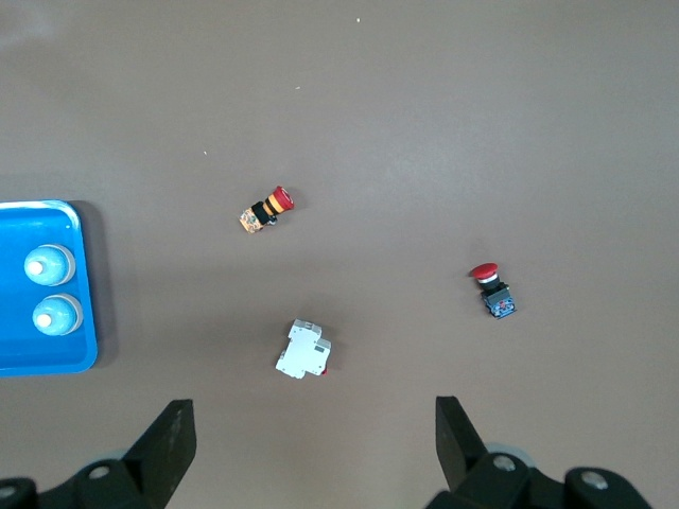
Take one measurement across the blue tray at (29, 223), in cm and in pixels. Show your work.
Real size ≈ 26.4 cm
Edges: (48, 200), (48, 373)
Size in pixels = 373 - 200 = 173 px
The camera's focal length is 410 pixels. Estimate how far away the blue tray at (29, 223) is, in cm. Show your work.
Depth = focal length × real size / size in pixels = 410 × 26.4 / 173 = 62.6 cm
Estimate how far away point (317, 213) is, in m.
0.618
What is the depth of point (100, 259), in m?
0.632
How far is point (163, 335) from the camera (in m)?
0.645
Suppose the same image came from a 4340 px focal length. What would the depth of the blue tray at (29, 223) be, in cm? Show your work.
Depth = focal length × real size / size in pixels = 4340 × 26.4 / 173 = 662.3 cm
